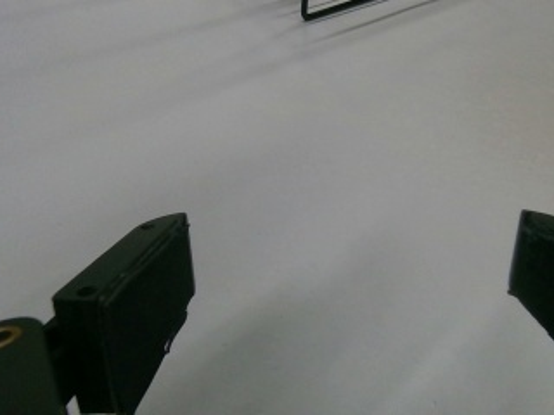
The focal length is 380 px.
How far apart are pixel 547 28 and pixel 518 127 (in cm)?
15.0

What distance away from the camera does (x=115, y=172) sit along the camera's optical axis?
6.94 inches

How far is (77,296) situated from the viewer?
0.215 ft

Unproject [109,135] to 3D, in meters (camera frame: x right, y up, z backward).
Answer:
(-0.080, 0.035, -0.190)

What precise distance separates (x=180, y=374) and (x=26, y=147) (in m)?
0.131

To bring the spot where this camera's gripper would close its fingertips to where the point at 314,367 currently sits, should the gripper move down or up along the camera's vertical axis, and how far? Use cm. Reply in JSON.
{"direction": "down", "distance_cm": 4.7}

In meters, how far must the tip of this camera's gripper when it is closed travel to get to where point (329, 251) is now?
0.043

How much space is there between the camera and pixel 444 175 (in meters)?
0.182

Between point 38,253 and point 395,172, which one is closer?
point 38,253

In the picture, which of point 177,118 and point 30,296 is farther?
point 177,118

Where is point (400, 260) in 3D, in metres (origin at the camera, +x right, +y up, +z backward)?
(0.052, -0.022, -0.152)

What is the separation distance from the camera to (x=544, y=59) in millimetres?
256

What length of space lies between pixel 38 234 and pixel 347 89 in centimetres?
17.1

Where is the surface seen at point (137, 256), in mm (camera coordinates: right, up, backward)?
(-27, -10, -76)

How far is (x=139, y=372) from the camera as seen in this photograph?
74 millimetres

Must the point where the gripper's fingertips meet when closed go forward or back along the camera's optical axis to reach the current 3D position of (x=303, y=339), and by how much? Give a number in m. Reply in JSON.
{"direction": "forward", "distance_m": 0.020}

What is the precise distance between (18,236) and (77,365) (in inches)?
4.37

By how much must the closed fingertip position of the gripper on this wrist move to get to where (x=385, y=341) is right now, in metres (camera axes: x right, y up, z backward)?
(0.019, -0.041, -0.020)

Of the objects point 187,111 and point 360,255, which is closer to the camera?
point 360,255

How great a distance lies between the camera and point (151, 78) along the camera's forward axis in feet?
0.719

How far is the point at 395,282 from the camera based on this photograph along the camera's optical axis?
146 mm

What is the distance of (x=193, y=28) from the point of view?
255mm

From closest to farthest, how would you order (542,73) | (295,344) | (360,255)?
1. (295,344)
2. (360,255)
3. (542,73)

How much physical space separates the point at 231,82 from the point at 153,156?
0.069 meters

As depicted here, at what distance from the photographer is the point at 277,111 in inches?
8.15

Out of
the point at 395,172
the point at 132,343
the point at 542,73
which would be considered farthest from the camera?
the point at 542,73

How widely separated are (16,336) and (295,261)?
9.9 cm
